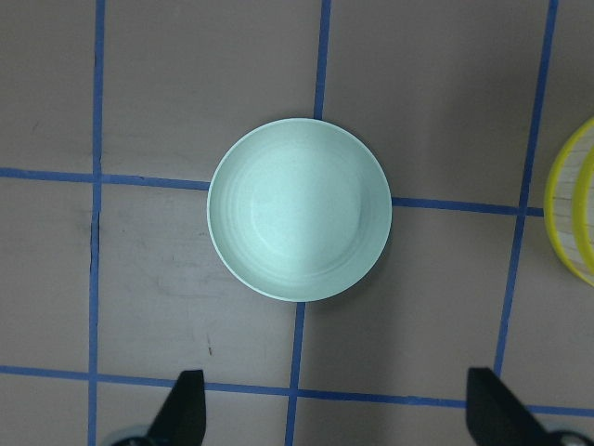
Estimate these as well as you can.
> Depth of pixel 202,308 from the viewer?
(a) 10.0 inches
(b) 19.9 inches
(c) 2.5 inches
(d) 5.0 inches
b
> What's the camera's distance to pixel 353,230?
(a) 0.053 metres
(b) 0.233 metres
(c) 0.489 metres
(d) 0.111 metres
c
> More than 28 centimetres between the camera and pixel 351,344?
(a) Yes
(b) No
a
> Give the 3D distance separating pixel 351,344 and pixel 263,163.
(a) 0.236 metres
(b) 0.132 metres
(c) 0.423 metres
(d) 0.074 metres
a
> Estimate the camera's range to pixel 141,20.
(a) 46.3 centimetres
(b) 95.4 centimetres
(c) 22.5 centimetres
a
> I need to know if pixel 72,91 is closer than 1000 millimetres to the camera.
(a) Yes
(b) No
a
